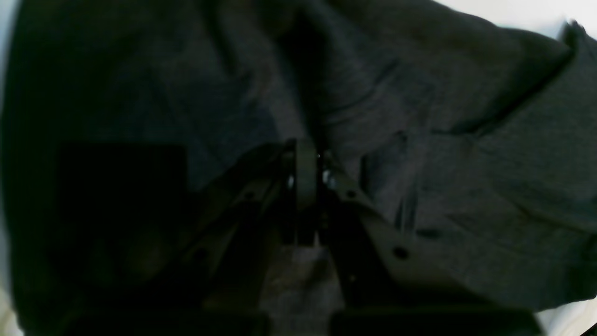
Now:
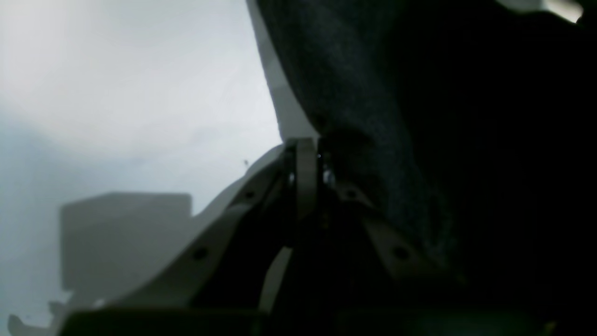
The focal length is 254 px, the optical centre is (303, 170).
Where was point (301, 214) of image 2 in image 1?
moved
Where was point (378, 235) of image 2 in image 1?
on the gripper
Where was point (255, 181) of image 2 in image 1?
on the gripper
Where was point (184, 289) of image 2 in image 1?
on the gripper
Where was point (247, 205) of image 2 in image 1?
on the gripper
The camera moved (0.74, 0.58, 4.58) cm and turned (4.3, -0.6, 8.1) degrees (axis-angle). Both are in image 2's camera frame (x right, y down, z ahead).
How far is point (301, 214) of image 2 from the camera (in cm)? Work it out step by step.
In image 1: it moved, so can't triangulate
Estimated depth ≈ 9.7 cm
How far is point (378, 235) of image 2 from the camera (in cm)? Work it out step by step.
In image 1: it moves with the camera, so can't triangulate
Estimated depth ≈ 6.8 cm
